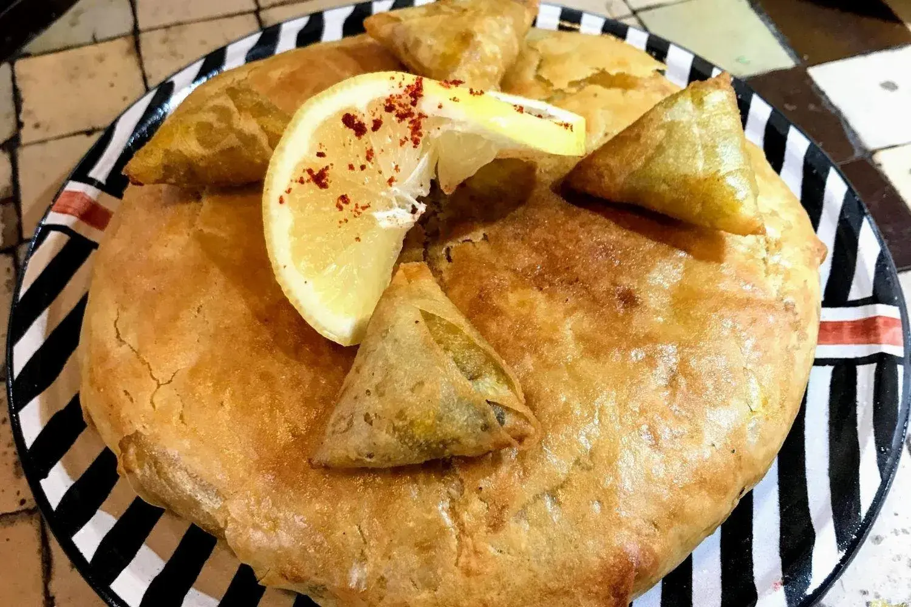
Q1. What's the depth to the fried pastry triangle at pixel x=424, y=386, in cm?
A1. Depth: 21.8 centimeters.

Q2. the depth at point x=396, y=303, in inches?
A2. It's about 9.0 inches away.

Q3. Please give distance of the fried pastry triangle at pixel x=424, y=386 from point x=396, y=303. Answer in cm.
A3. It's about 2.3 centimeters.

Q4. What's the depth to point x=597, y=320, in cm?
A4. Close to 24.3 centimeters.

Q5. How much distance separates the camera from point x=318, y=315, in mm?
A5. I'd say 233 millimeters.

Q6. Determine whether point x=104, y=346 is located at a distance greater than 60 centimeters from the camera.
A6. No

